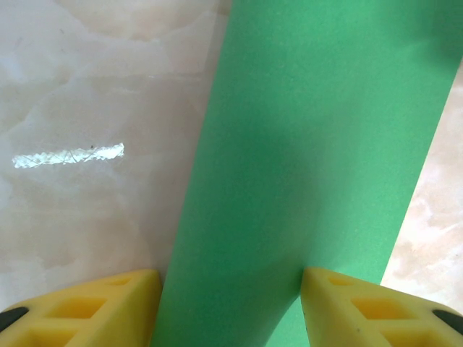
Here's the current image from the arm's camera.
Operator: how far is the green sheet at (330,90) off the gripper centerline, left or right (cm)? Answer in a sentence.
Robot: For the fingers to line up with the green sheet at (330,90), the hand should shift 2.9 centimetres right.
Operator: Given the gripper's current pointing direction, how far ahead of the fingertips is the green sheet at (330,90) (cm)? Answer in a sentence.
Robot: In the pointing direction, the distance still to close between the jaws and the green sheet at (330,90) is 1.5 centimetres.
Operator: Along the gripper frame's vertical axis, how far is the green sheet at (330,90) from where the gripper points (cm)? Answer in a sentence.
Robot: The tool-frame vertical offset from the gripper line to the green sheet at (330,90) comes out to 5.8 centimetres up.
